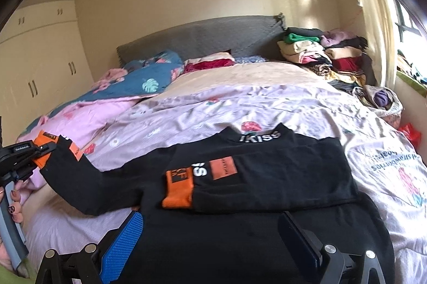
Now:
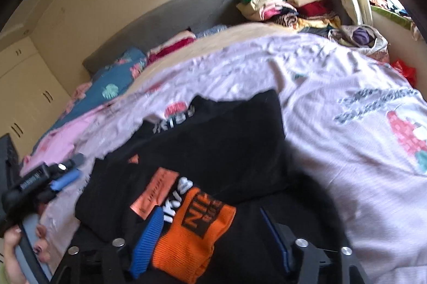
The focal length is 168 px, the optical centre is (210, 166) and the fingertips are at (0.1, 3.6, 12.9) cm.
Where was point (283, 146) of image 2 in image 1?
[352, 177]
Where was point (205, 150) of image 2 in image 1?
[301, 169]
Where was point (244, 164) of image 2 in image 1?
[331, 185]
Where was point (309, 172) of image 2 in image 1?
[366, 194]
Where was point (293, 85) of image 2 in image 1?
[345, 137]
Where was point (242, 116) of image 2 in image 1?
[323, 152]
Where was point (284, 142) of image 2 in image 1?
[352, 175]
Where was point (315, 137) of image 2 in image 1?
[362, 176]
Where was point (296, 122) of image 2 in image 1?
[351, 165]
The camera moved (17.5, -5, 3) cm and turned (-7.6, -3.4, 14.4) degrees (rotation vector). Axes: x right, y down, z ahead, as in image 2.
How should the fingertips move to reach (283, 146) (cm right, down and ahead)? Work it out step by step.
Same point in image 1: (352, 177)
Lens distortion: too large to triangulate
Estimated depth ~ 16.8 cm
Right of the camera ~ 7.9 cm
Down from the camera ~ -2.2 cm
Offset = (right, down, depth) - fingertips = (7.9, -2.2, 16.8) - (0.1, 3.6, 12.9) = (7.8, -5.8, 3.9) cm
Would closing now pinch that exact spot? no
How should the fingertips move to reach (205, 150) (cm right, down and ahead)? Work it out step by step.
Same point in image 1: (301, 169)
Lens distortion: too large to triangulate
Estimated depth ~ 22.3 cm
Right of the camera ~ -0.5 cm
Down from the camera ~ -2.1 cm
Offset = (right, down, depth) - fingertips = (-0.5, -2.1, 22.3) - (0.1, 3.6, 12.9) = (-0.6, -5.7, 9.4) cm
Would closing now pinch that exact spot? no
